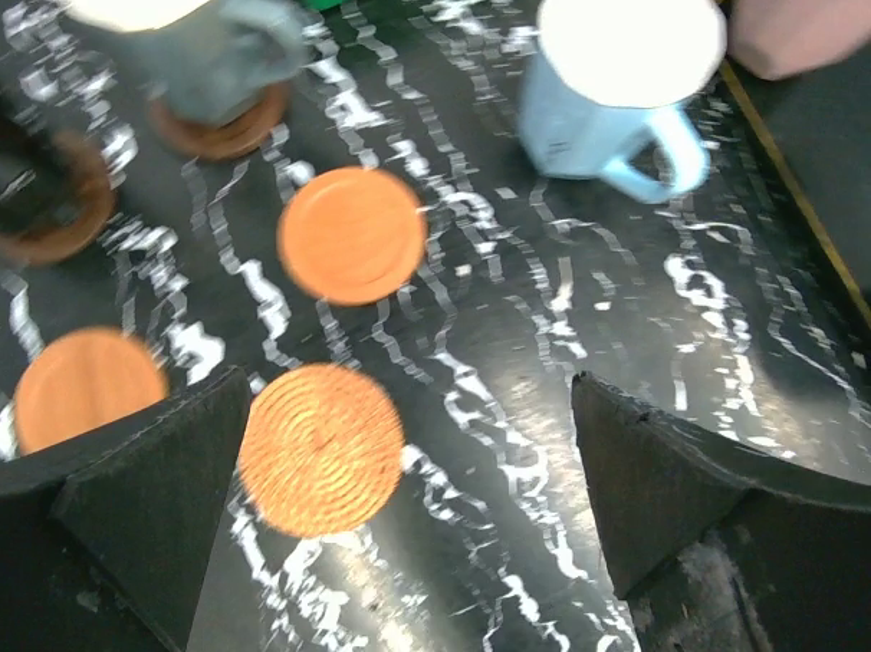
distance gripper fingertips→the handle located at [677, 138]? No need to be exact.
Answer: 0.20 meters.
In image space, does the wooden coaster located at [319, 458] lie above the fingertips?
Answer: No.
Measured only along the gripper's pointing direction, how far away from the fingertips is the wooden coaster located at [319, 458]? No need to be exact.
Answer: 0.07 meters.
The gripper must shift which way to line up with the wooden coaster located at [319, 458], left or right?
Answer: Left.
